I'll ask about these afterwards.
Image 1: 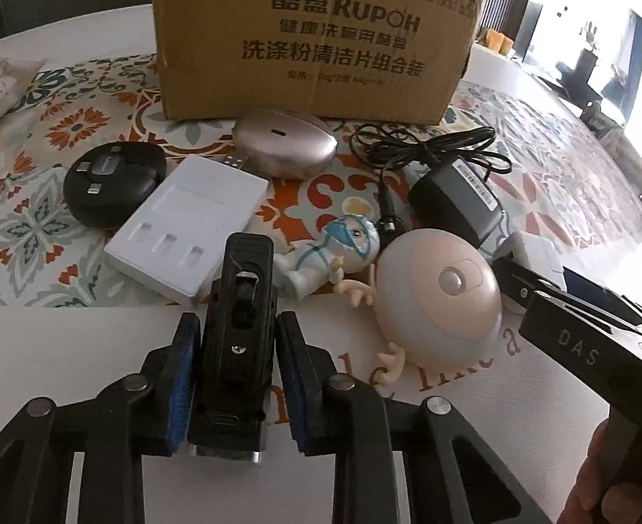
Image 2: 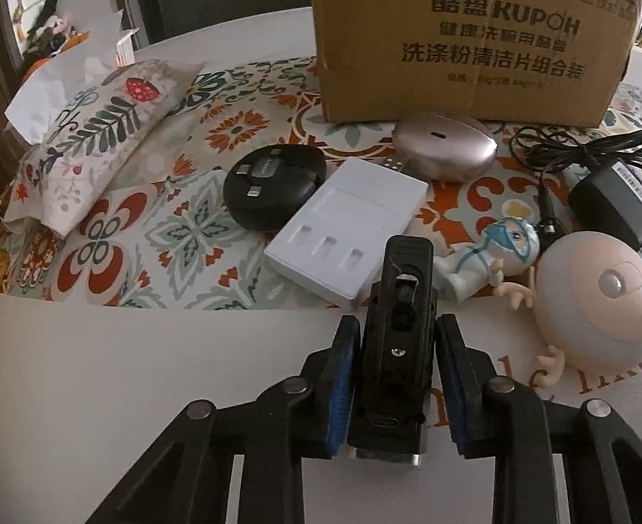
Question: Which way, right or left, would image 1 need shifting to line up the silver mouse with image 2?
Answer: right

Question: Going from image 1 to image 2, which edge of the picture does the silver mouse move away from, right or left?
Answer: left

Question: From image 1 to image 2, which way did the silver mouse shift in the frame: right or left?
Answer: right

